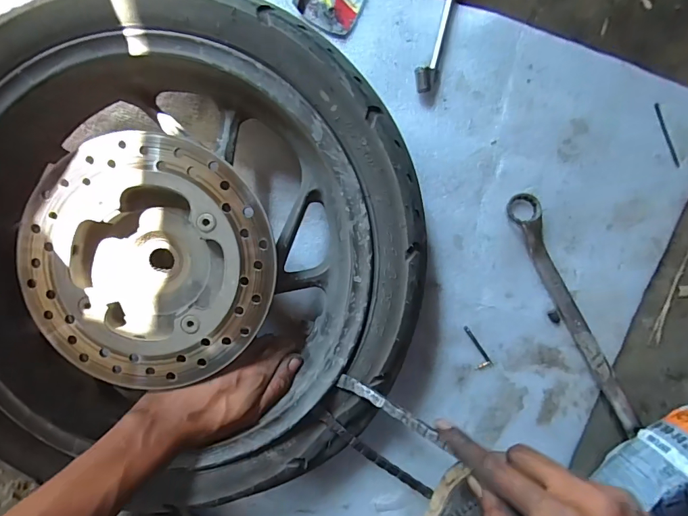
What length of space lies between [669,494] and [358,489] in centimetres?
29.5

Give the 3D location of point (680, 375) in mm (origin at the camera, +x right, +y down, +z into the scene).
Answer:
(383, 135, 509)

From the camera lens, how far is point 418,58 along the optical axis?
1.469ft

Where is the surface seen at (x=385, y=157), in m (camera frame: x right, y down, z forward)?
(0.033, -0.082, 0.344)

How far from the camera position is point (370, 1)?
17.36 inches

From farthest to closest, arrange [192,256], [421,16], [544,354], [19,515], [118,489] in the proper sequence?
[544,354], [421,16], [192,256], [118,489], [19,515]

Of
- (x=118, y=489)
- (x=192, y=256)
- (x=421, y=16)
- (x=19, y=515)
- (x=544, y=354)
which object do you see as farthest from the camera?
(x=544, y=354)

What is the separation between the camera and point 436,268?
472mm

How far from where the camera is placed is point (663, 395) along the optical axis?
50.7 cm

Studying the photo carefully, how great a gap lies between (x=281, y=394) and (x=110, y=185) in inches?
9.32

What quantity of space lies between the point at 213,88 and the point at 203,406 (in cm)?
28.2

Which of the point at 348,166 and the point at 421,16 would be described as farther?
the point at 421,16

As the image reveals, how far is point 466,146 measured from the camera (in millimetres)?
460

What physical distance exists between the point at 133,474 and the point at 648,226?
56.5cm

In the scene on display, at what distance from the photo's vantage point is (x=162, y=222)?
361mm

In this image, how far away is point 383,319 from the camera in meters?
0.365

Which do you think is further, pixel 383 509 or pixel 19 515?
pixel 383 509

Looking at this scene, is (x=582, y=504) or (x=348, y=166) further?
(x=348, y=166)

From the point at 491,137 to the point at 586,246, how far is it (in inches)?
6.51

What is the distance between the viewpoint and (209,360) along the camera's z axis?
13.83 inches

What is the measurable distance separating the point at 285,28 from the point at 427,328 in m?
0.334

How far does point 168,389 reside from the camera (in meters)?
0.352

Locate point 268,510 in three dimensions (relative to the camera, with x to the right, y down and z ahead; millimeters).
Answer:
(-91, 299, 484)
